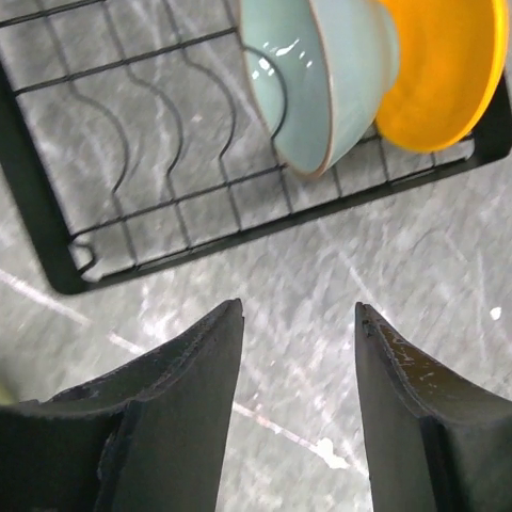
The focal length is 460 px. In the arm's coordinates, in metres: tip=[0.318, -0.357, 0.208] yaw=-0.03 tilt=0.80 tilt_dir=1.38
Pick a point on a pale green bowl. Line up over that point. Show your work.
Pale green bowl: at (329, 42)
Spot straight below the gripper: (266, 257)
Offset right in the picture ≈ 0.020 m
Offset up in the picture ≈ 0.106 m
Picture right, in the arm's axes = (cos(yaw), sin(yaw)) = (cos(-0.03), sin(-0.03)) = (1.000, -0.030)
Picture up, in the arm's axes = (-sin(yaw), cos(yaw)) = (0.030, 1.000)
Move = offset right * picture right + offset up * picture up = 0.020 * (1.000, -0.030) + 0.106 * (0.030, 1.000) = (0.023, 0.105) m
Target = tip + move = (0.318, -0.357) + (0.023, 0.105) = (0.341, -0.252) m
Distance to move = sqrt(0.023^2 + 0.105^2) = 0.107 m
Lined up already (within 0.02 m)? 0.107 >= 0.02, so no
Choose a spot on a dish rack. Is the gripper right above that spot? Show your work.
Dish rack: at (149, 180)
Spot straight below the gripper: (266, 257)
Offset right in the picture ≈ -0.080 m
Offset up in the picture ≈ 0.053 m
Picture right, in the arm's axes = (cos(yaw), sin(yaw)) = (cos(-0.03), sin(-0.03)) = (1.000, -0.030)
Picture up, in the arm's axes = (-sin(yaw), cos(yaw)) = (0.030, 1.000)
Move = offset right * picture right + offset up * picture up = -0.080 * (1.000, -0.030) + 0.053 * (0.030, 1.000) = (-0.078, 0.055) m
Target = tip + move = (0.318, -0.357) + (-0.078, 0.055) = (0.240, -0.302) m
Distance to move = sqrt((-0.078)^2 + 0.055^2) = 0.095 m
Lined up (within 0.02 m)? 0.095 >= 0.02, so no
